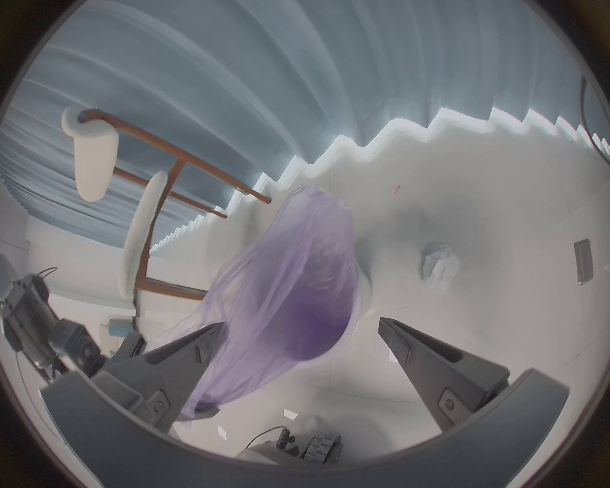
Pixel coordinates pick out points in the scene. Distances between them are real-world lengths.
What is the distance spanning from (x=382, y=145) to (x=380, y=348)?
61.4 cm

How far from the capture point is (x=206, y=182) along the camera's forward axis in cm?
70.9

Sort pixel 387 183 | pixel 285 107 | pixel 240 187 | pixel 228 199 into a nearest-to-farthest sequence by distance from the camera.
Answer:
1. pixel 285 107
2. pixel 387 183
3. pixel 240 187
4. pixel 228 199

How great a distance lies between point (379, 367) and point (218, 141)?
0.897 m

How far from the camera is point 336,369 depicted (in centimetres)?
37.8

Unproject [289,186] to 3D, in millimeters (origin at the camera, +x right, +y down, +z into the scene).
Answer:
(-61, -242, 669)

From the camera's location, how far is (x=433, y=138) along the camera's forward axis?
0.386m

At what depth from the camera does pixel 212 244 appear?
898 millimetres

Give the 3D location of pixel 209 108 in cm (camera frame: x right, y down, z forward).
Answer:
(-27.8, -40.0, 35.7)

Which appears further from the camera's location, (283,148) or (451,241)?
(283,148)

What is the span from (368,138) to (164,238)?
214.9 cm

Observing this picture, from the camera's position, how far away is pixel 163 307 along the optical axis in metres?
1.146

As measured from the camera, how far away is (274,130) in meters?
0.520

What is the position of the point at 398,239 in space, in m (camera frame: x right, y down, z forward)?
(0.246, -0.013, 0.392)

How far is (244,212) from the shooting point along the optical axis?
800 mm

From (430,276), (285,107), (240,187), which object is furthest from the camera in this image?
(240,187)

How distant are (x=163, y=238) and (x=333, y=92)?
2.097 metres

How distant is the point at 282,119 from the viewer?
401 mm

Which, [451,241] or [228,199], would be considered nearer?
[451,241]

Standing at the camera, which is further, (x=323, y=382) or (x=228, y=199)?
(x=228, y=199)

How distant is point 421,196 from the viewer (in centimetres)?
38.2

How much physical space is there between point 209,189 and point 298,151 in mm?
505

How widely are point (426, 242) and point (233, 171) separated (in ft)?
2.482
